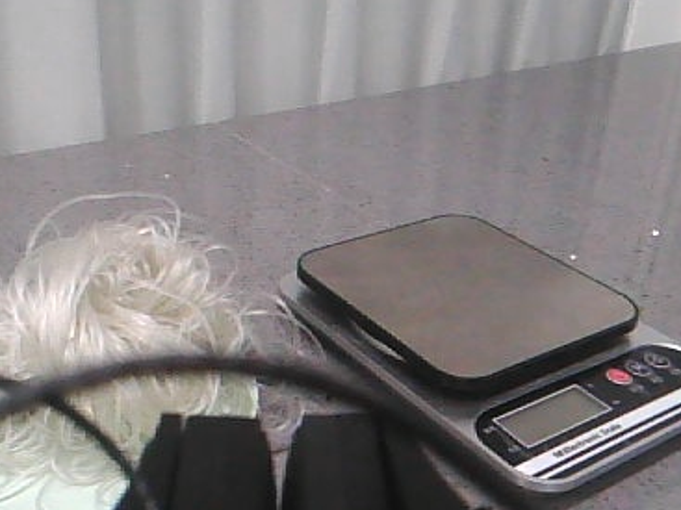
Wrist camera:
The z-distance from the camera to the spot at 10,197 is 0.64 m.
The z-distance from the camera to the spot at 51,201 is 0.64 m.
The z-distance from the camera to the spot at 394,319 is 0.45 m.
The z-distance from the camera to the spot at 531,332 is 0.45 m.
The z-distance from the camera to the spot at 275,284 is 0.55 m.
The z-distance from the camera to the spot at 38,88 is 0.71 m.
